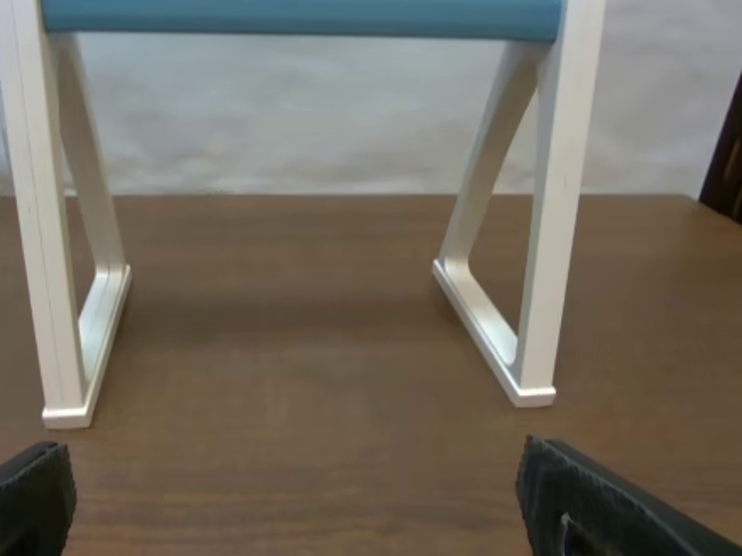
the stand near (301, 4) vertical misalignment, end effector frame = 6 cm up.
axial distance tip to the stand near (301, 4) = 23 cm.
